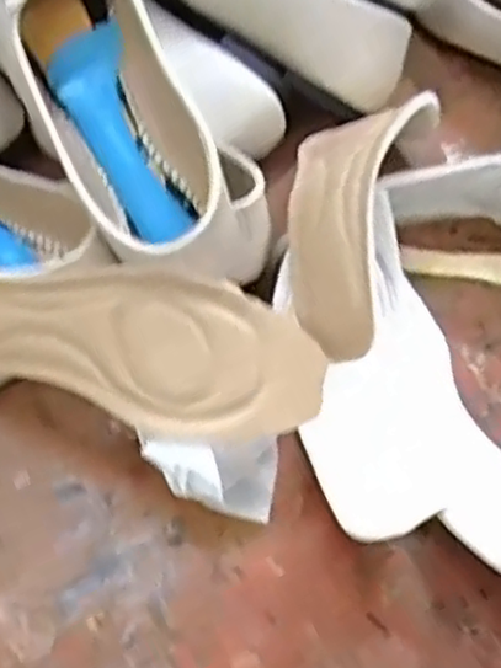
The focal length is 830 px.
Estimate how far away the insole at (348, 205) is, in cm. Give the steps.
Edges: (415, 95), (336, 362)
Actual size ≈ 15.7 cm
Size in the image = √((415 - 336)² + (362 - 95)²) = 278 px
Depth = focal length × actual size / size in the image = 830 × 15.7 / 278 = 46.9 cm
